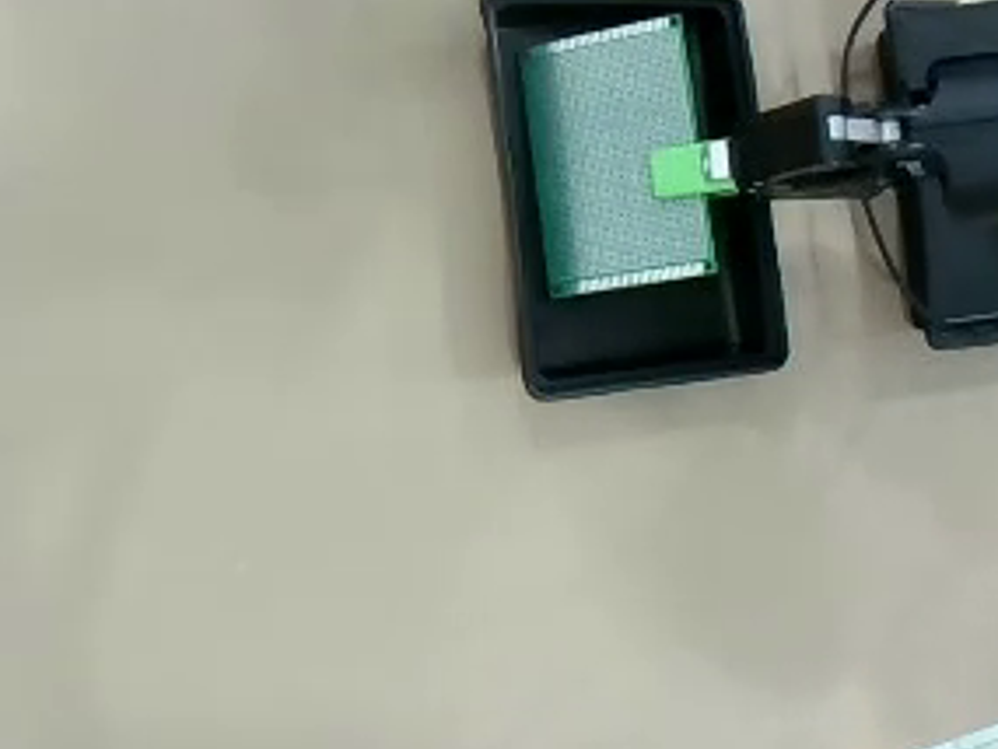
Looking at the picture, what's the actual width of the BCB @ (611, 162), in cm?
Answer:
6.9 cm, roughly.
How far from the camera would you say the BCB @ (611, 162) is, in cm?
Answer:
I'd say 56.4 cm.
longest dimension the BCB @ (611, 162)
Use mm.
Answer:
About 119 mm.
